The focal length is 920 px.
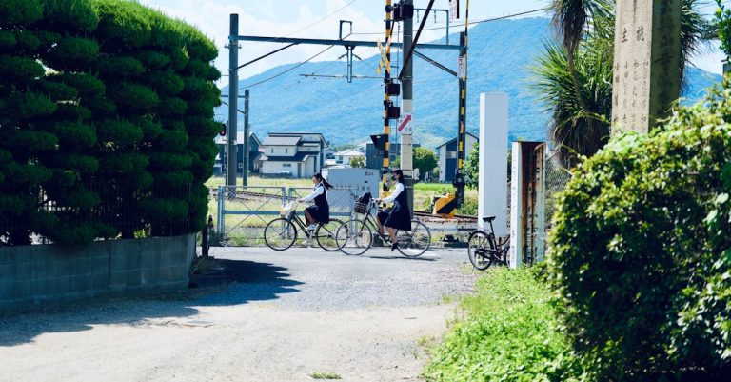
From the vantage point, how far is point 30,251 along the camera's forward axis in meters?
12.8

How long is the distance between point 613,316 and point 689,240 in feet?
2.38

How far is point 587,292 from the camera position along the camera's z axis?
632 centimetres

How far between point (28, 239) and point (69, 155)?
4.35 ft

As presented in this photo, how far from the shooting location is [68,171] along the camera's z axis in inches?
524

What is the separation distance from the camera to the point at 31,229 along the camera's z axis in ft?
42.7

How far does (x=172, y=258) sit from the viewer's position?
15.2 meters

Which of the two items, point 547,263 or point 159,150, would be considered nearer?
point 547,263

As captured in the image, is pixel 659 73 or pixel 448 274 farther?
pixel 448 274

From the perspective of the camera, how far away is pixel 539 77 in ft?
73.7

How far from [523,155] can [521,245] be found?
1578 mm

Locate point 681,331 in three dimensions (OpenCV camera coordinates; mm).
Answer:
(1932, 863, 5660)

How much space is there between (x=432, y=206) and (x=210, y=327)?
26289 millimetres

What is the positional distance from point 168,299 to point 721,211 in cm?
998

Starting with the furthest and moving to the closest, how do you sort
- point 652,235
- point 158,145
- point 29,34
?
point 158,145, point 29,34, point 652,235

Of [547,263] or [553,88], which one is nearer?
[547,263]

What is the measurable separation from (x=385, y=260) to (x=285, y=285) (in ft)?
15.6

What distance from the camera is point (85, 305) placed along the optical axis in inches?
519

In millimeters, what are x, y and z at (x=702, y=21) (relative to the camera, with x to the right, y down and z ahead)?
(7050, -3540, 19312)

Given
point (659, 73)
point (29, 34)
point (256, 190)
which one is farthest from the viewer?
point (256, 190)

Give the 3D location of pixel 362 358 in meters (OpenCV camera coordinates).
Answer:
(-0.04, 1.76, 9.73)

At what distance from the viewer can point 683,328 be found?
5.63 metres

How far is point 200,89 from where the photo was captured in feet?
52.3
